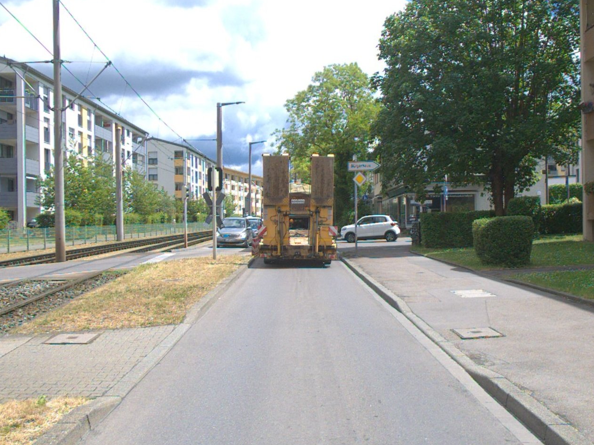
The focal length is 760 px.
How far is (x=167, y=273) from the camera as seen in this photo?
65.7ft

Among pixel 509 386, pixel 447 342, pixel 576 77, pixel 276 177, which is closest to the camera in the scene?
pixel 509 386

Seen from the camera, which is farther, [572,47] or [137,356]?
[572,47]

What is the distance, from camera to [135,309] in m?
12.1

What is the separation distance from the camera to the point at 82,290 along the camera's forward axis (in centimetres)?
1647

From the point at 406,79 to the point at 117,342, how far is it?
933 inches

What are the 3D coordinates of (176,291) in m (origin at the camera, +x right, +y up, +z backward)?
(-2.41, -1.32, -15.31)

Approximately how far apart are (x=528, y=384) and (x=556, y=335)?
277 centimetres

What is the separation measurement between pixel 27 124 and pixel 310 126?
2629 centimetres

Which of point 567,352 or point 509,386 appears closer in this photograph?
point 509,386

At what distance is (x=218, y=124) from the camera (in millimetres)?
56700

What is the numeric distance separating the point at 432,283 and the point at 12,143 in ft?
191

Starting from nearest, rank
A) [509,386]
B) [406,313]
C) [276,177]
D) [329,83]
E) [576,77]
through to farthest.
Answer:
[509,386] → [406,313] → [276,177] → [576,77] → [329,83]

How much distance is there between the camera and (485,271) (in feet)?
62.4

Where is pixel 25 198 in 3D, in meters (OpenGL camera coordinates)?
(-22.92, 1.98, -64.95)

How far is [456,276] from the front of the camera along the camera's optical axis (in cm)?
1812

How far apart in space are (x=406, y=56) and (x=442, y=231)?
7.00 m

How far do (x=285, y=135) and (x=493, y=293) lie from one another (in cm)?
4738

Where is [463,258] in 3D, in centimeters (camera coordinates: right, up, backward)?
(494, -102, -2254)

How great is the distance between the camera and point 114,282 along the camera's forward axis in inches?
734

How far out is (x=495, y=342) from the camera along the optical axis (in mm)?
9204

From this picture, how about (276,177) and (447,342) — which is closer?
(447,342)

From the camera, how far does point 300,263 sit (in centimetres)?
2601
